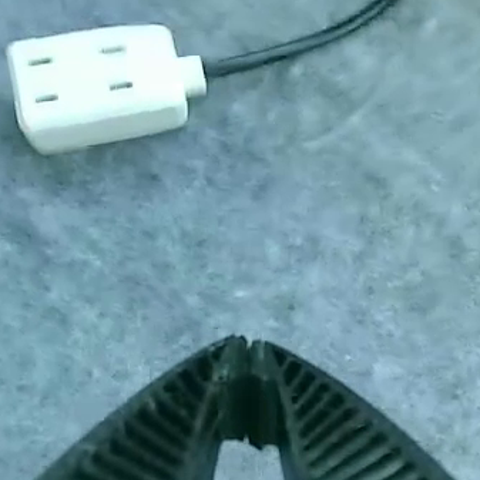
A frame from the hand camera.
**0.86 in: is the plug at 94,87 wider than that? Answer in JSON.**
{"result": true}

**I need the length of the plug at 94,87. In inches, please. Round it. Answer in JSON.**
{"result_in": 2}

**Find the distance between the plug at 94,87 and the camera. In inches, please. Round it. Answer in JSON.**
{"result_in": 8}

